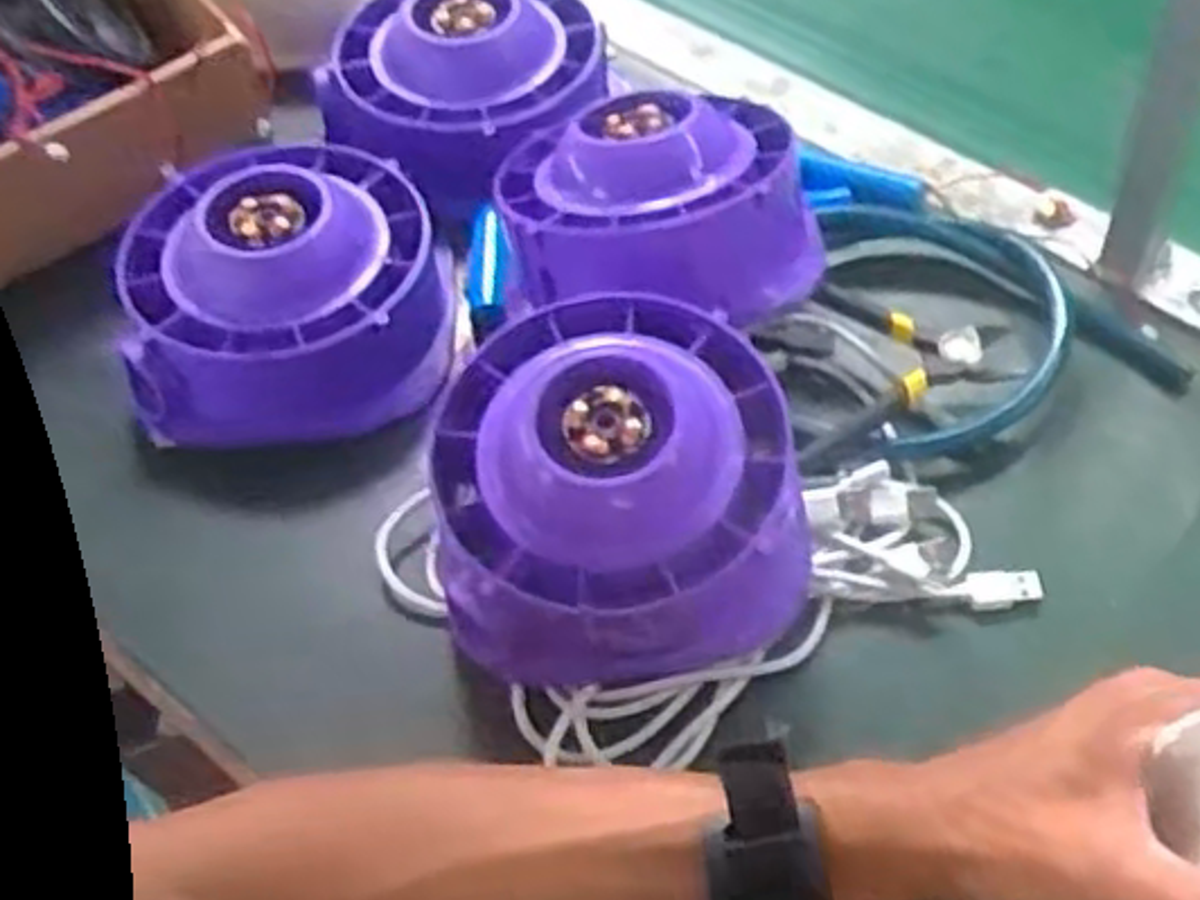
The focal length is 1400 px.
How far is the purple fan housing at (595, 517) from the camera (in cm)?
52.3
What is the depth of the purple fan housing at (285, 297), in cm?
61.5
